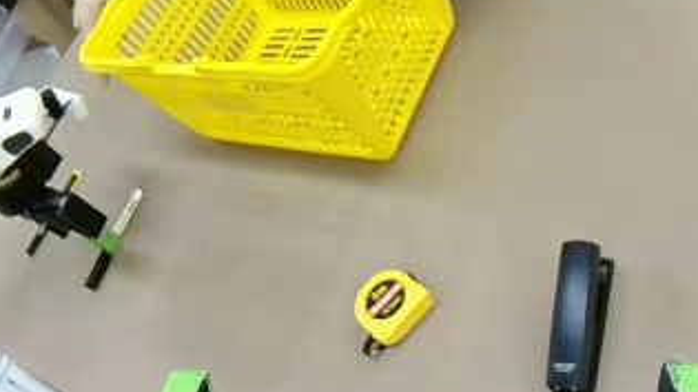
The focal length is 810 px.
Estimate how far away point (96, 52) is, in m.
0.81
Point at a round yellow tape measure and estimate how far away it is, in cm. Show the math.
Position in the image: (393, 302)
Opposite edges: (366, 331), (415, 279)
Apparent span = sqrt((415 - 366)^2 + (331 - 279)^2) = 71 px
Real span: about 6.0 cm
Depth = focal length * real span / apparent span = 810 * 6.0 / 71 = 68.5 cm
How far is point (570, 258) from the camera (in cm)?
59.9
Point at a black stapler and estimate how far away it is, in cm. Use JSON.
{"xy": [586, 275], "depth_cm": 58.7}
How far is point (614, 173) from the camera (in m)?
0.69
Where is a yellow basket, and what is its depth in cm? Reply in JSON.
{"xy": [284, 21], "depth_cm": 100.1}
